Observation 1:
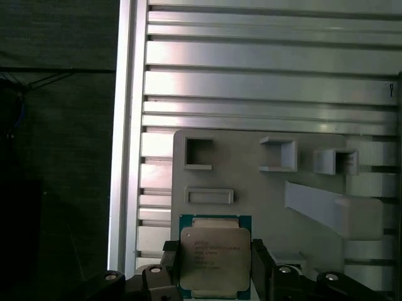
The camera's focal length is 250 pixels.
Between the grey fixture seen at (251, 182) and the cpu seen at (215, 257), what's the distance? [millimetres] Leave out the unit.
172
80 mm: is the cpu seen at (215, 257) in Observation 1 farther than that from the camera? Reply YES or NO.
YES.
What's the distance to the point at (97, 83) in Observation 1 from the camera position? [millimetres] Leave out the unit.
1189
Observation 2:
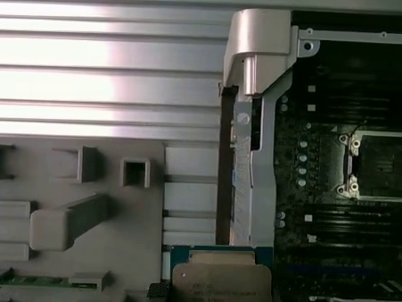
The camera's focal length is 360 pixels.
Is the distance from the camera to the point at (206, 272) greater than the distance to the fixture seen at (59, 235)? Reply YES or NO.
NO.
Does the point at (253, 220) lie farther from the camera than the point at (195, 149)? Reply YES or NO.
NO.
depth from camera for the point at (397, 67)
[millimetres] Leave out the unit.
317
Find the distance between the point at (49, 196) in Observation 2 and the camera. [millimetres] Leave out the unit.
396
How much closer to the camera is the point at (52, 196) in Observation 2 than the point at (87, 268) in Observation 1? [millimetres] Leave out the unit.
752
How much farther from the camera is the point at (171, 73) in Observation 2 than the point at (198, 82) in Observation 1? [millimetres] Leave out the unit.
87
